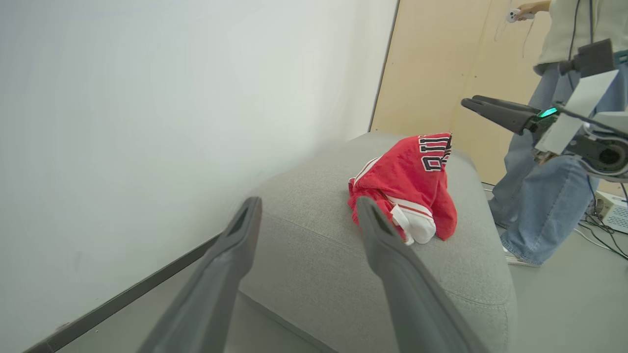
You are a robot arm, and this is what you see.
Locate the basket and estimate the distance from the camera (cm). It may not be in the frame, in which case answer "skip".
skip

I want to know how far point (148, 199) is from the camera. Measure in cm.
61.5 cm, roughly.

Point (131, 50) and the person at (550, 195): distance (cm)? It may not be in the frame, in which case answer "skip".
Around 130.1 cm, point to point.

